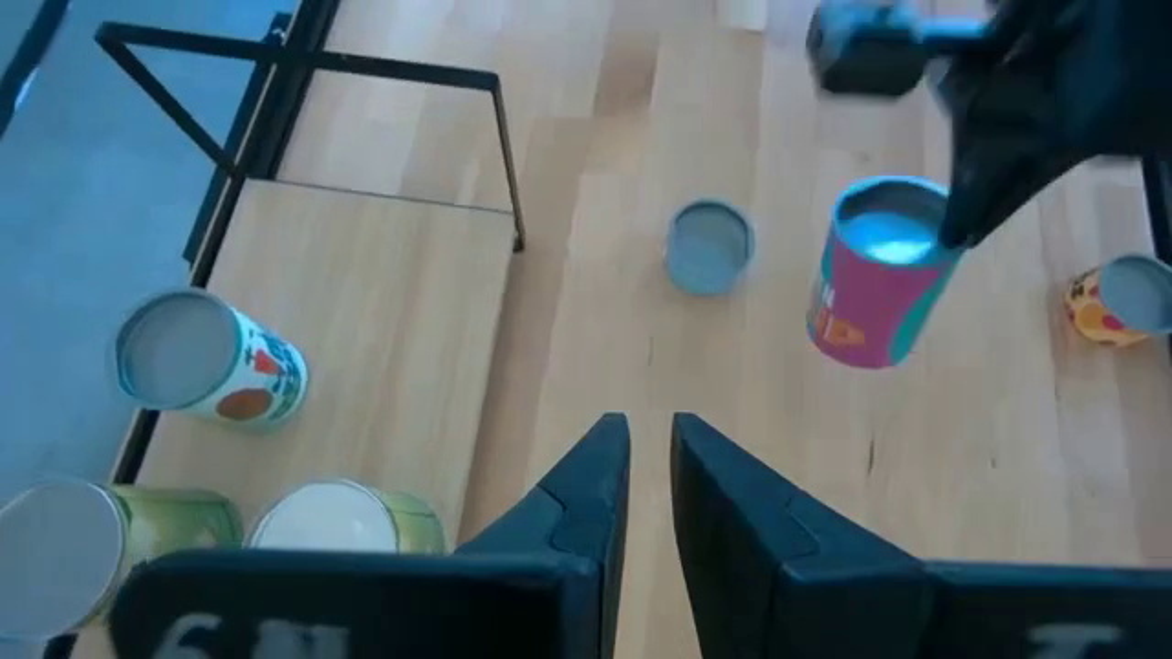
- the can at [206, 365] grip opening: 59 millimetres
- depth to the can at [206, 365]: 300 millimetres
